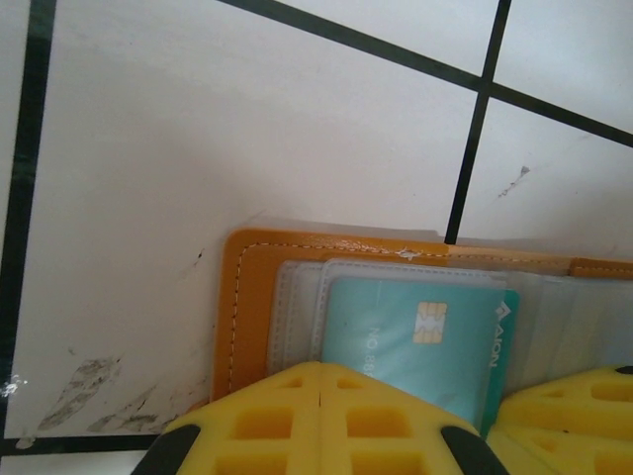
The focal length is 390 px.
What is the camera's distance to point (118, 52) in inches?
2.97

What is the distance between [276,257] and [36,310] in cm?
5.0

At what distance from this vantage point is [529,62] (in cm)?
10.7

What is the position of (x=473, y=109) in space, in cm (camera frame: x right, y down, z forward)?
(4.2, -3.5, 10.3)

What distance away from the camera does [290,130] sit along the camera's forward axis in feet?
0.290

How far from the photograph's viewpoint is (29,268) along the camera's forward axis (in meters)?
0.076

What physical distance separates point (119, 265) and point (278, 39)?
5.9 cm

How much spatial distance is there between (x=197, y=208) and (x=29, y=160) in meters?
0.032

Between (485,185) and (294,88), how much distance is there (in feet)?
0.194

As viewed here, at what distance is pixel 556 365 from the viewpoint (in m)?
0.118

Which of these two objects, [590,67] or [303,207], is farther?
[590,67]

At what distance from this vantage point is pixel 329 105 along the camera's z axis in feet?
0.297

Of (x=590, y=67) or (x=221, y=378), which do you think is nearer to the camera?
(x=221, y=378)

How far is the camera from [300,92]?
3.46 inches

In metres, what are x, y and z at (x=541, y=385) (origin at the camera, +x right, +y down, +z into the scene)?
(0.067, 0.043, 0.114)

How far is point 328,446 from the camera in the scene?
0.194 feet

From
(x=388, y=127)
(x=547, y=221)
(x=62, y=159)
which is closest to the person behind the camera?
(x=62, y=159)

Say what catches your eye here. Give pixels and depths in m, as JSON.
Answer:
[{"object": "card holder", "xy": [235, 307], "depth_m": 0.088}]
